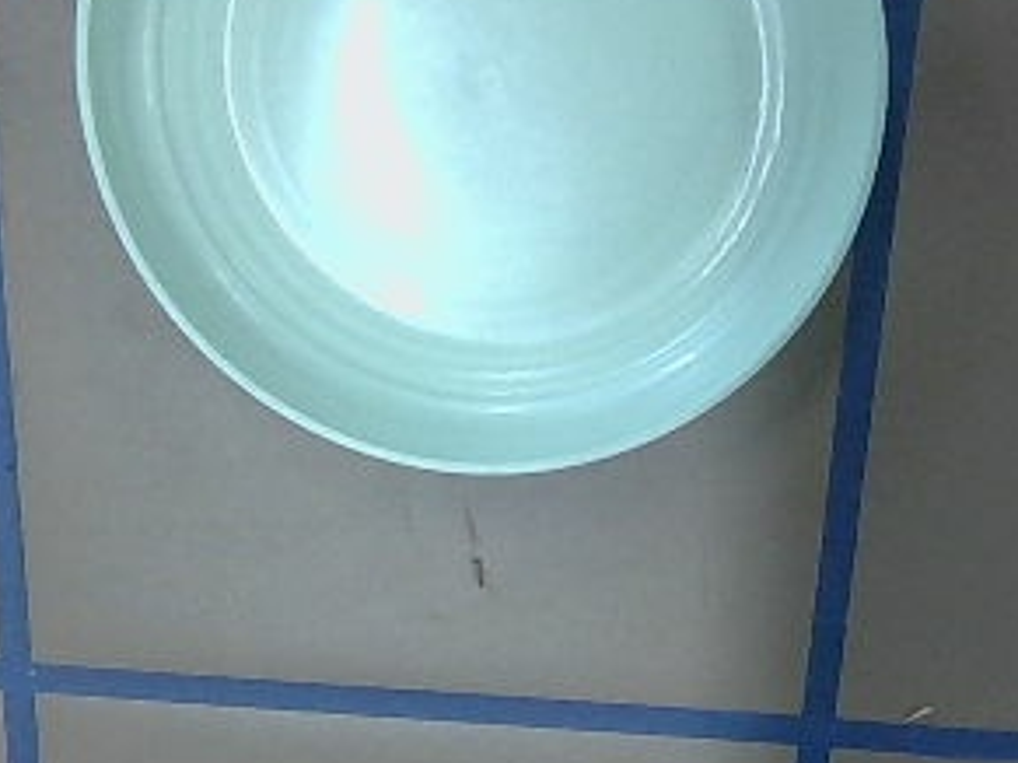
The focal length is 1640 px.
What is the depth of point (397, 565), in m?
0.468
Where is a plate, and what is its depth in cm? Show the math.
Pixel: (488, 33)
Edge pixels: (78, 59), (883, 59)
Size in the image = 883 - 78 = 805 px
True size ≈ 19.5 cm
Distance from the camera = focal length · true size / size in the image = 1640 · 19.5 / 805 = 39.7 cm
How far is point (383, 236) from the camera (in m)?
0.426
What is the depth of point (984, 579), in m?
0.462
